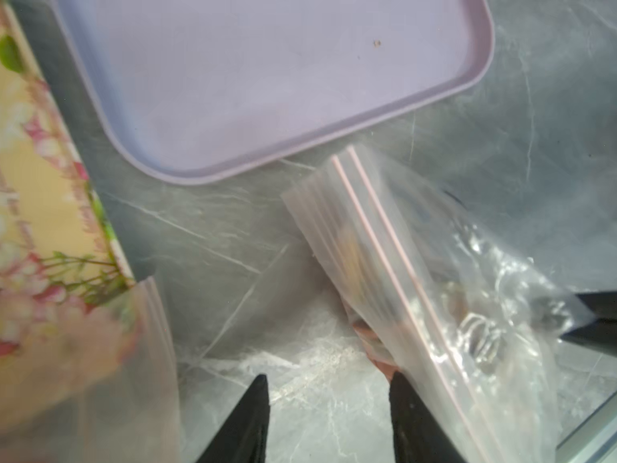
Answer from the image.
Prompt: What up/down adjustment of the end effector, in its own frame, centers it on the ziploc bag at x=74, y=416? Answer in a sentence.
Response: Offset is 3.2 centimetres down.

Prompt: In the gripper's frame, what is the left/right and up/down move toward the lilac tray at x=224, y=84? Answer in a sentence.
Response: The gripper should go 5.5 centimetres to the left and 9.1 centimetres up.

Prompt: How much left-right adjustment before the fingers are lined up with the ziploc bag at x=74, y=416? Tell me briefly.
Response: About 11.4 centimetres to the left.

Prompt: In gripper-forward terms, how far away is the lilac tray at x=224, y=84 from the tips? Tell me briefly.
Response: Still 9.3 centimetres.

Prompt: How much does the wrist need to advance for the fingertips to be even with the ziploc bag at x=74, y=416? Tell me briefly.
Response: About 1.0 centimetres.

